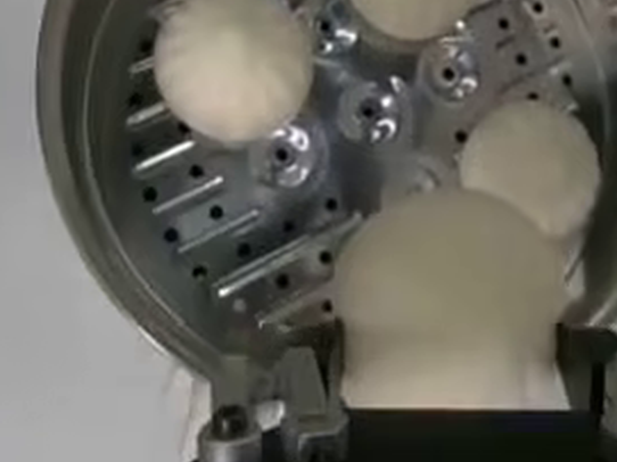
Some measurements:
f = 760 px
Seen from the camera, pixel (410, 130) lies at a depth of 39.9 centimeters.
Pixel (28, 267) and the steamer at (363, 60) are 26.7 centimeters apart.
The image puts pixel (28, 267) at a depth of 52.1 centimeters.
From where the picture was taken, the steamer at (363, 60) is about 39.7 centimeters away.
As far as I can tell, pixel (228, 205) is 38.7 centimeters from the camera.
As far as I can tell, pixel (67, 417) is 51.4 centimeters from the camera.
As far as I can tell, pixel (117, 381) is 51.9 centimeters from the camera.
The range from the camera to pixel (278, 324) is 38.8 centimeters.
